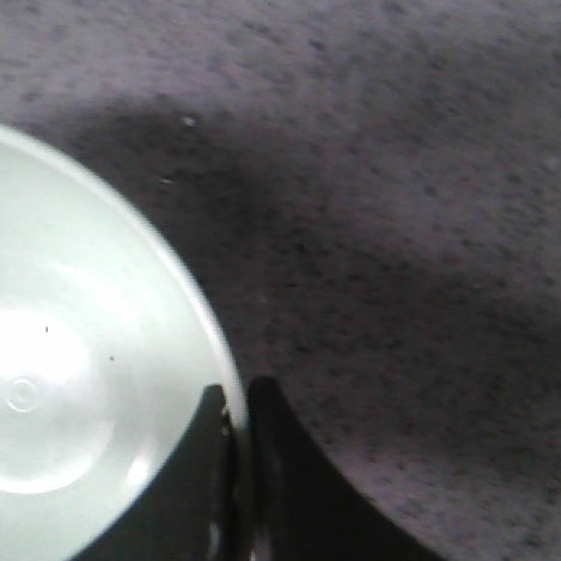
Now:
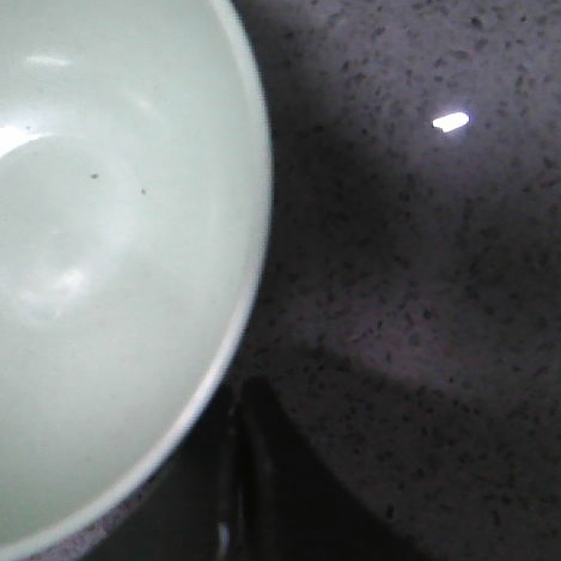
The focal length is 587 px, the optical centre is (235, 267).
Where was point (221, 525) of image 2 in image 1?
on the gripper
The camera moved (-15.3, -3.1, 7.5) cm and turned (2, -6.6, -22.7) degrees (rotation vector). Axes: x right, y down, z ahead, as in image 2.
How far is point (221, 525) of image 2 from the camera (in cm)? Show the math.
In image 1: it moves with the camera, so can't triangulate
Estimated depth ≈ 6.8 cm
